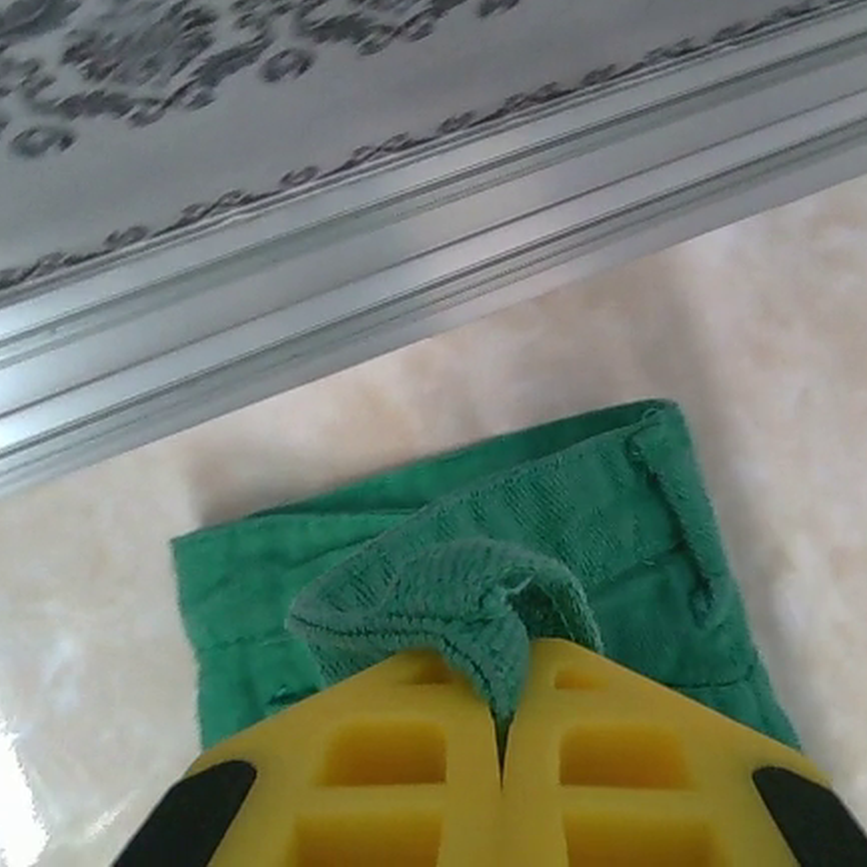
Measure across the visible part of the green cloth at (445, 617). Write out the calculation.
Real span ≈ 15.2 cm
Endpoints: (199, 658), (727, 571)
Apparent span = √((727 − 199)² + (658 − 571)²) = 535 px
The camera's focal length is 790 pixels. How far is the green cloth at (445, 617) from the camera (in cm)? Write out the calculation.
Distance = focal length × real span ÷ apparent span = 790 × 15.2 ÷ 535 = 22.4 cm
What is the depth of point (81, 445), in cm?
21.9
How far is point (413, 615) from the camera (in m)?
0.090
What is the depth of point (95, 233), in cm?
24.1
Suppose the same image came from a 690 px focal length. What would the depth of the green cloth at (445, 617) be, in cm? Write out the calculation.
Distance = focal length × real span ÷ apparent span = 690 × 15.2 ÷ 535 = 19.6 cm
